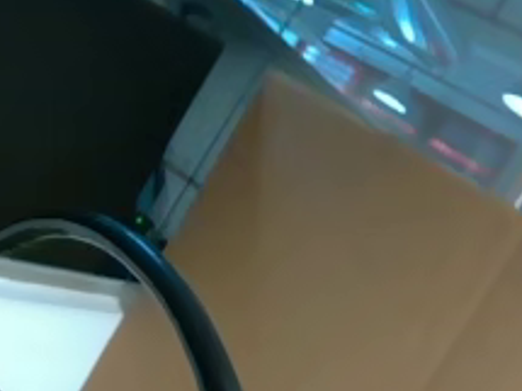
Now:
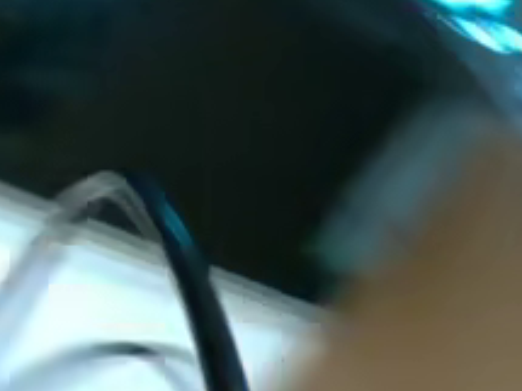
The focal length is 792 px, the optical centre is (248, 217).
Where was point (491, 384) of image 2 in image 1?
[291, 328]
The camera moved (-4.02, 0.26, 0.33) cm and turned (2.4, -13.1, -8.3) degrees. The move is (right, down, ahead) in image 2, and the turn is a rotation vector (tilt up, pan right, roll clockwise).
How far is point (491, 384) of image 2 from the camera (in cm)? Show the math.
Match in image 1: (291, 328)
Lens distortion: small
Corrected for the turn = (291, 328) rotated by (-2.4, 13.1, 8.3) degrees = (458, 386)
Shift in x = 458 − 491 = -33 px
Pixels from centre = 458 − 248 = 210 px
Depth = (focal length × move right − pixels from centre × move ahead) ÷ shift = (792 × (-4.02) − 210 × 0.33) ÷ (-33) = (-3183.84 − 69.3) ÷ (-33) = -3253.14 ÷ (-33) = 98.6 cm
